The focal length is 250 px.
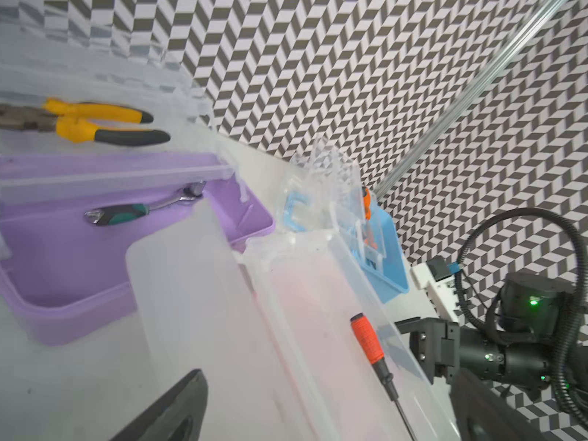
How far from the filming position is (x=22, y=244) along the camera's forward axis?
27.1 cm

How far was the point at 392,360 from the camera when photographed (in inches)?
8.96

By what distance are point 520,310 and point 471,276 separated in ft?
1.74

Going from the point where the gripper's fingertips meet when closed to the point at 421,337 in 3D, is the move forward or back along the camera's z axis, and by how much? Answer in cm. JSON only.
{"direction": "forward", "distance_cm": 17.7}

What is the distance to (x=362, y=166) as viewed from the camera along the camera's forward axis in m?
0.88

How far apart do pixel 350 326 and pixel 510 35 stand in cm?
97.3

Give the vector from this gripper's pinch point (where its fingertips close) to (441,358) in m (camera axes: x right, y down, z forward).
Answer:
(0.160, 0.092, 0.168)

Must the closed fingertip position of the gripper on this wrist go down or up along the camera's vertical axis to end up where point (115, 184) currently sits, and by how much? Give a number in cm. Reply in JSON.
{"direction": "up", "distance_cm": 8.8}

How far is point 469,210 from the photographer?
0.74m

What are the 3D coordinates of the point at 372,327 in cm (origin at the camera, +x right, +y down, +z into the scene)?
(7.6, 9.7, 23.0)

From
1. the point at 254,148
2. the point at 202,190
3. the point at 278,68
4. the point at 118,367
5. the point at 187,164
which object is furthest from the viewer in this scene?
the point at 254,148

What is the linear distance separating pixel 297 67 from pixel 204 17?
20.3 centimetres

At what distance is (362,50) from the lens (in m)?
0.60

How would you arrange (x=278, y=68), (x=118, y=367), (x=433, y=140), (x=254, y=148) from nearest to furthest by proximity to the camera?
(x=118, y=367) < (x=278, y=68) < (x=254, y=148) < (x=433, y=140)

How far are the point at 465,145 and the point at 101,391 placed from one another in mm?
1008

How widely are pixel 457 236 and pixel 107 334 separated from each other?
86.7cm

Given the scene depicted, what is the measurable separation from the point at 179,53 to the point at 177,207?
0.947ft

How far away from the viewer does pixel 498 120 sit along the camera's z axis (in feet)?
2.37

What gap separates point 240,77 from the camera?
55.4 centimetres

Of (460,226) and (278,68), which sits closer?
(278,68)

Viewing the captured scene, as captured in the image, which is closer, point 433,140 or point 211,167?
point 211,167

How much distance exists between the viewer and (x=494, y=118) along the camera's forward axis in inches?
28.85

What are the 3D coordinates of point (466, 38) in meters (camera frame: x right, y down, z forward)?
(0.478, -0.469, 0.666)

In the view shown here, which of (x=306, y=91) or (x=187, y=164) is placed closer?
(x=187, y=164)

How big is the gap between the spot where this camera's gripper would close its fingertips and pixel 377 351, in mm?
157

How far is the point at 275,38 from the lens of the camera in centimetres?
52.4

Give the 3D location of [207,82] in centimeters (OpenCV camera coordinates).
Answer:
(-17.8, -26.8, 54.0)
